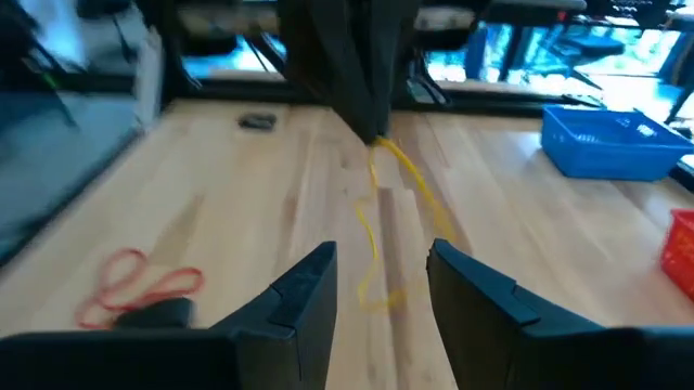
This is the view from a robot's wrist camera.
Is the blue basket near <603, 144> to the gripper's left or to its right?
Right

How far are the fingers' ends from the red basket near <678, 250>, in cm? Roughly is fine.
~35 cm

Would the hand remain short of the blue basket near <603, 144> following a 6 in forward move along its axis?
Yes

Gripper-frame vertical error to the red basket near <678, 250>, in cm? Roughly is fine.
Down 10 cm

